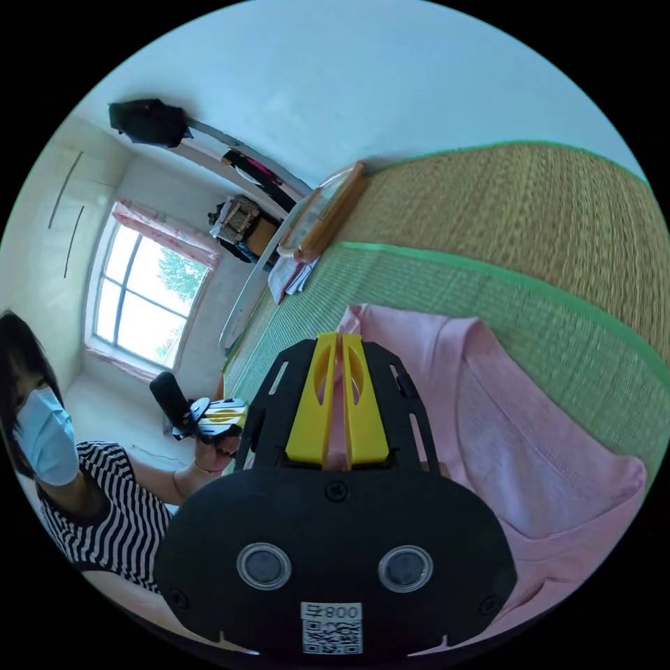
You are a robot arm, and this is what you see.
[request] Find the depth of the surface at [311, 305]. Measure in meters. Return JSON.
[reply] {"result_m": 0.478}
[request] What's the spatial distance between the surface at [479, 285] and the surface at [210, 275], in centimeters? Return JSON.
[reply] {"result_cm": 357.9}
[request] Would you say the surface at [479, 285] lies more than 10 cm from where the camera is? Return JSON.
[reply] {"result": true}
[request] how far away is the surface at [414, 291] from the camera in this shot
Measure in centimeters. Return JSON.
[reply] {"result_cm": 24.8}
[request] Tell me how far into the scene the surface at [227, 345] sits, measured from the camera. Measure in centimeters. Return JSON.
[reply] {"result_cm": 103.5}
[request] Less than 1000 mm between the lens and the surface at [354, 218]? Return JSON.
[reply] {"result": true}
